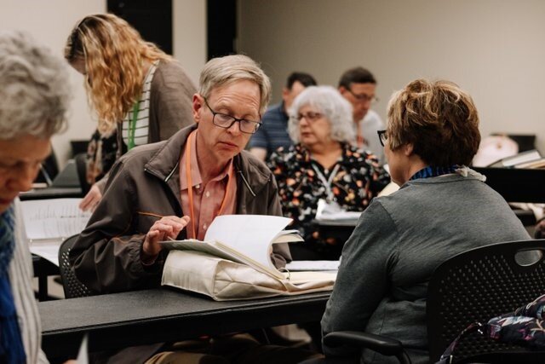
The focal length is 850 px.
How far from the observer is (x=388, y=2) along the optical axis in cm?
874

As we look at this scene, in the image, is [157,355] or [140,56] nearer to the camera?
[157,355]

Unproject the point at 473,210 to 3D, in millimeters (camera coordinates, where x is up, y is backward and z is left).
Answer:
(-70, -2111, -501)

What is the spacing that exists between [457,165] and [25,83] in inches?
51.5

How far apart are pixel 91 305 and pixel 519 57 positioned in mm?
6080

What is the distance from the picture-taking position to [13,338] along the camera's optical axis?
4.62ft

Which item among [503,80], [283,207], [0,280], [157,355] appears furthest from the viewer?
[503,80]

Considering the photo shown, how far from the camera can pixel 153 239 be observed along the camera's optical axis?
7.65ft

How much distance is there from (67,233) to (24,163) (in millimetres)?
2009

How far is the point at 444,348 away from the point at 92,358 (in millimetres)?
1084

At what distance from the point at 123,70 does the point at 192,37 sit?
5.97 meters

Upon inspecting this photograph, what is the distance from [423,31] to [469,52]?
63cm

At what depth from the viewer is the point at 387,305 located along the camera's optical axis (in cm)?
209

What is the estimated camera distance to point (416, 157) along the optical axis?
2211 millimetres

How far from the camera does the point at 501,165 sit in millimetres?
3855

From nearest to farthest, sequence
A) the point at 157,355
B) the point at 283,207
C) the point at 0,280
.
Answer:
the point at 0,280
the point at 157,355
the point at 283,207

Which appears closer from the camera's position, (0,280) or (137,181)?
(0,280)

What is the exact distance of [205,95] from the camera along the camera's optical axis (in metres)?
2.66

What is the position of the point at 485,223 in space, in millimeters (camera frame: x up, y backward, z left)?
(-103, -2102, -528)

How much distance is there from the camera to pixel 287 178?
4.49 m

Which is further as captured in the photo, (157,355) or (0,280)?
(157,355)

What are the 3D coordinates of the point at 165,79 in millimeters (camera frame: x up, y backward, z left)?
(412, -3416, 430)

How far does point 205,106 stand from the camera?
265 centimetres
